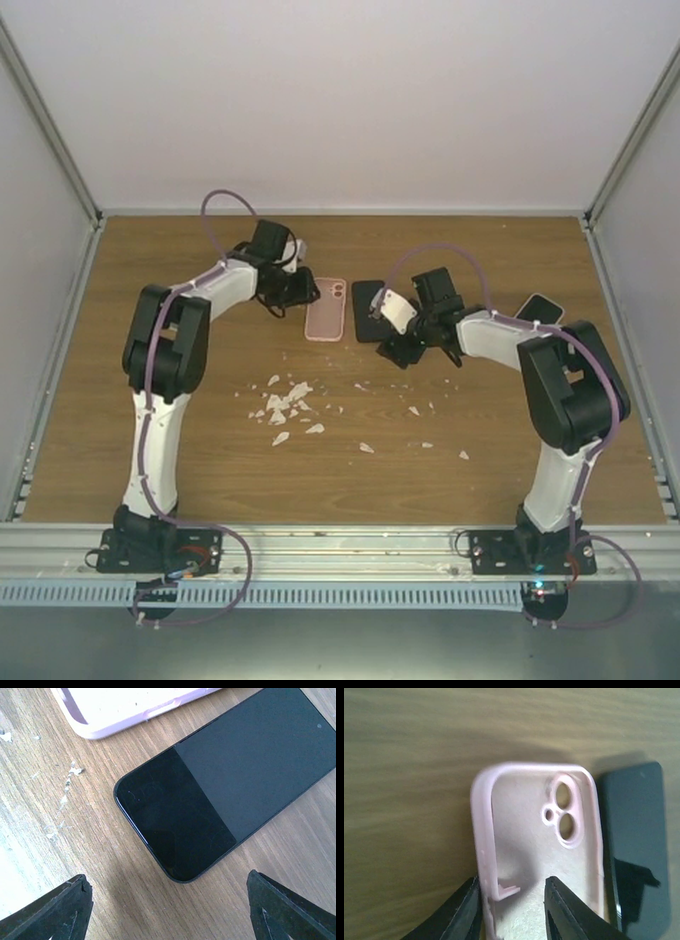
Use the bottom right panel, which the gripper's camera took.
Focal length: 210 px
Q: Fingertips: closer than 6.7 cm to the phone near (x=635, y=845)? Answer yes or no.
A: no
